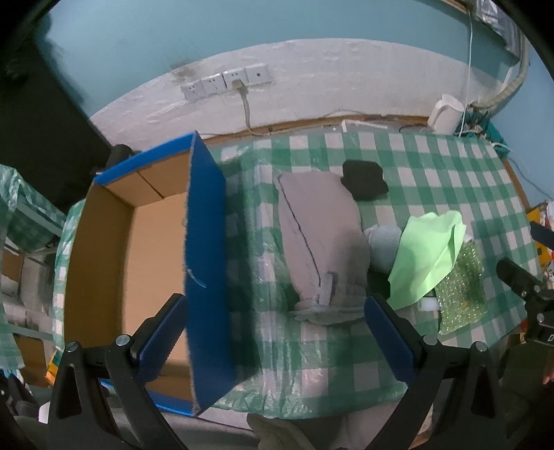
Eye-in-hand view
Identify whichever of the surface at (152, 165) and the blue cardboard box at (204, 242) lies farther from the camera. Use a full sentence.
Given the surface at (152, 165) and the blue cardboard box at (204, 242), the farther one from the lens is the surface at (152, 165).
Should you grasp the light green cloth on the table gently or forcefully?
Gently
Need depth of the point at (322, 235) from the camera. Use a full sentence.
The point at (322, 235) appears at a camera distance of 25.6cm.
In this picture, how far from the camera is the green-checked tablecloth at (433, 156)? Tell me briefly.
The green-checked tablecloth at (433, 156) sits 27.7cm from the camera.
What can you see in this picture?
A table with a green and white checked cloth holds an open, empty box with blue sides and several pieces of crumpled or folded fabric, with a row of power outlets on the wall behind it.
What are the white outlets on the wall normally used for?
They are used to plug in electrical devices for power.
